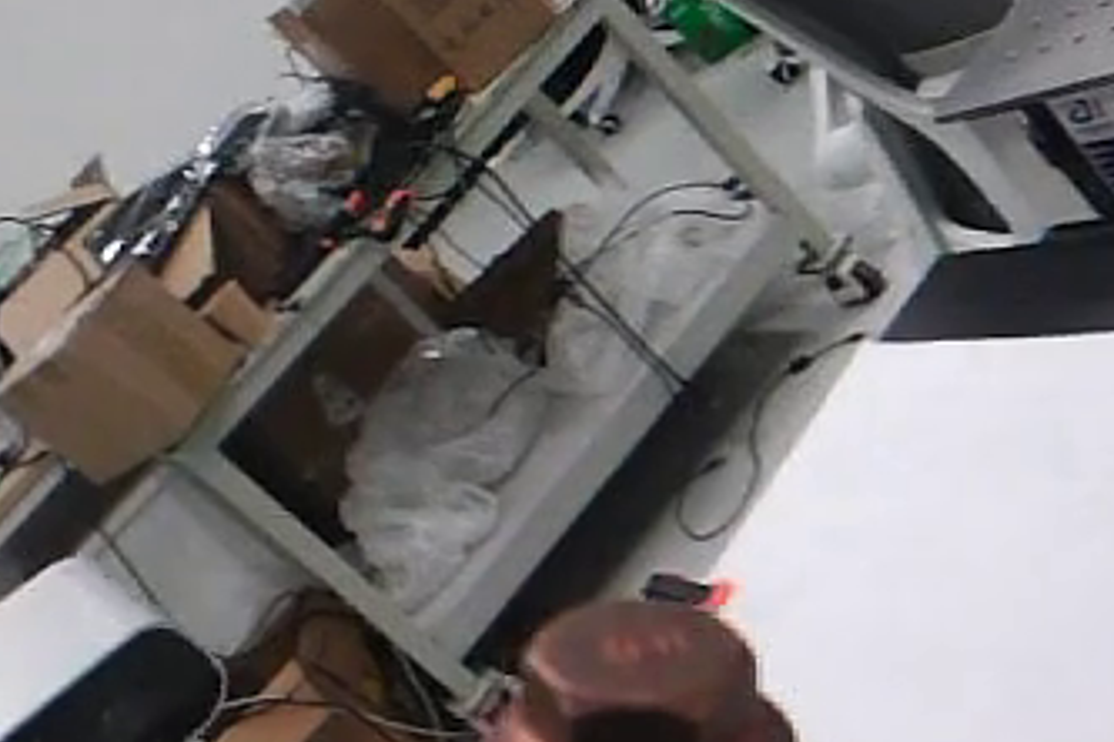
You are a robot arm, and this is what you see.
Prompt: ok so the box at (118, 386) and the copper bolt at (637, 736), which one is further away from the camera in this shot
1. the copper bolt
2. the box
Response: 2

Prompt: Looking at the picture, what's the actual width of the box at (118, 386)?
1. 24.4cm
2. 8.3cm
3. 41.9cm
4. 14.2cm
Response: 1

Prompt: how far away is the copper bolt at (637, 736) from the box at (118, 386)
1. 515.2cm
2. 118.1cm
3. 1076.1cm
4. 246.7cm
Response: 4

